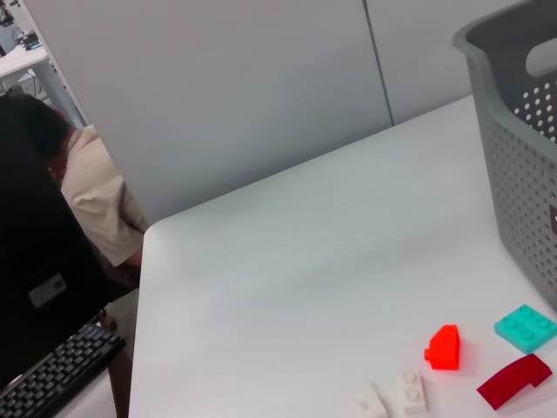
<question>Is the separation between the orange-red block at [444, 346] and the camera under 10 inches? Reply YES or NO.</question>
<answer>NO</answer>
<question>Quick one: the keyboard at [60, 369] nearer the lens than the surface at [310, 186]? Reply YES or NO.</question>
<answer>NO</answer>
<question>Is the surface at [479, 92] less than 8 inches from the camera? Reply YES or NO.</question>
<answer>NO</answer>
